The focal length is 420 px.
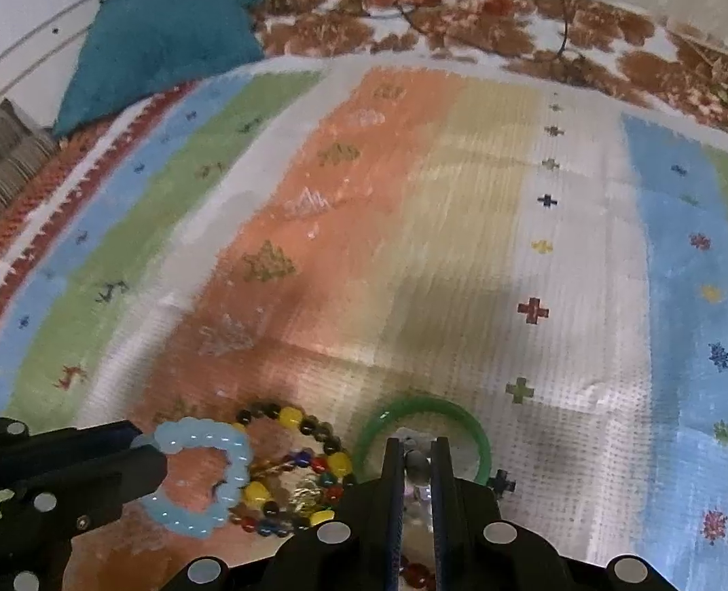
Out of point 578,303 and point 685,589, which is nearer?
point 685,589

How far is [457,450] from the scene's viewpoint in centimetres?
20.7

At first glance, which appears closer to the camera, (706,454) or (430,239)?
(706,454)

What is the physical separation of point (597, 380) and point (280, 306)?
210mm

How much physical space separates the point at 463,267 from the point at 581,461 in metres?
0.151

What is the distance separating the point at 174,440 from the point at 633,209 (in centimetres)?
36.4

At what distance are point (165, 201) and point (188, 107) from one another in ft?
0.777

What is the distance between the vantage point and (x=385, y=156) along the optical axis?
370 millimetres

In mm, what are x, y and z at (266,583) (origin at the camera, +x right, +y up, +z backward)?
(-19, -49, -59)

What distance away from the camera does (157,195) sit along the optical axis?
402mm

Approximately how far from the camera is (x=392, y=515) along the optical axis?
0.081m

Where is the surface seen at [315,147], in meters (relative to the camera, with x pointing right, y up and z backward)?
(-0.051, 0.147, -0.396)

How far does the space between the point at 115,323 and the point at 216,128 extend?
0.282 meters

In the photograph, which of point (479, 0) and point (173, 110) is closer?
point (173, 110)

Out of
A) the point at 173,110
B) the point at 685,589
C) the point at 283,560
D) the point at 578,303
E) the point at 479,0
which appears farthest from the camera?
the point at 479,0

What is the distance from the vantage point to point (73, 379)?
0.899ft

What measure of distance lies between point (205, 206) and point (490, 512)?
363mm

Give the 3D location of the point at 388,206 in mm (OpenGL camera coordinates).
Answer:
(18, 71, -329)

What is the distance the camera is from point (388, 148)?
0.378 m

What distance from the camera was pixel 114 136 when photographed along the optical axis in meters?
0.531

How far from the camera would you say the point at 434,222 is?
312mm

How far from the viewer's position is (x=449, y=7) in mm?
603

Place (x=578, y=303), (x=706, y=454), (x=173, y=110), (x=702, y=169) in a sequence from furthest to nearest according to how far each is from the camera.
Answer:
(x=173, y=110) > (x=702, y=169) > (x=578, y=303) > (x=706, y=454)
